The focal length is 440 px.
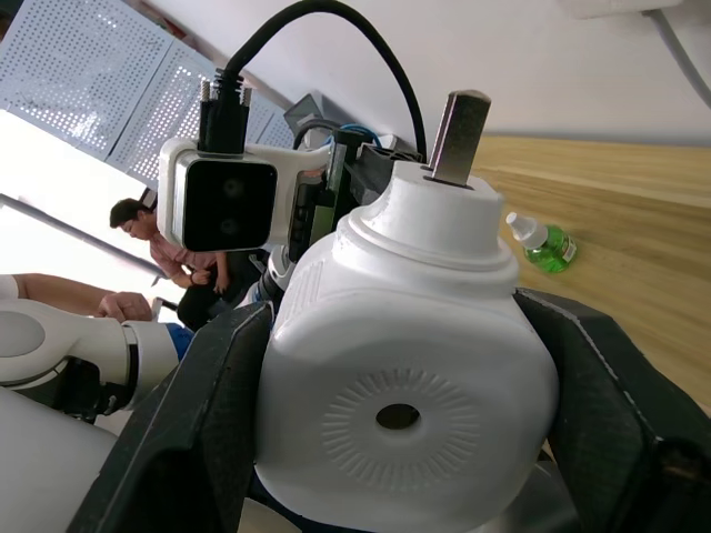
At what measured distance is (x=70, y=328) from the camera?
0.981 feet

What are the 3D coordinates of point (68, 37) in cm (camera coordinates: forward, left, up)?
(105.8, 70.7, 55.7)

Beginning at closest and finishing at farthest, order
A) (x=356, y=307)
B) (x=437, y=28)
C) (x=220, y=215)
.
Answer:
(x=356, y=307)
(x=220, y=215)
(x=437, y=28)

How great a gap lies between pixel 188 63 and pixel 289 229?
3.769 feet

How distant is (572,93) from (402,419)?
463mm

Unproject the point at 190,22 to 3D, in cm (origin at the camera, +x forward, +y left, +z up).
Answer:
(105.4, 40.4, 59.0)

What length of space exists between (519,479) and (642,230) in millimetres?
371

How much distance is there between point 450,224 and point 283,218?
0.439ft

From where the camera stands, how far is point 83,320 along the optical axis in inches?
12.32

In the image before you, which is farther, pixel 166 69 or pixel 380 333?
pixel 166 69

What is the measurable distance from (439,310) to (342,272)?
0.064ft

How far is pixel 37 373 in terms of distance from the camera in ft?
0.899

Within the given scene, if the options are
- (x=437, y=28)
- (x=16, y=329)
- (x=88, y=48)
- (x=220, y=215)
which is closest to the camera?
(x=220, y=215)

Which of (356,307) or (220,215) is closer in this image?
(356,307)

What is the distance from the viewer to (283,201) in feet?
0.648

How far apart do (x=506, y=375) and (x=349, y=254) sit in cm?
3.5

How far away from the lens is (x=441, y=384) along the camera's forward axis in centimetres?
7.6

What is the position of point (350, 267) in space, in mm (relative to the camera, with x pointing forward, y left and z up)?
(81, 1, -1)

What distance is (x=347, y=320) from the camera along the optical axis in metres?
0.071

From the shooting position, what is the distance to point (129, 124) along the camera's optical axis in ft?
3.808

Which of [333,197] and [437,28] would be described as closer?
[333,197]

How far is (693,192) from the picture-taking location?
1.154 feet

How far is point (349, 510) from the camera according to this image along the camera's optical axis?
0.290 ft
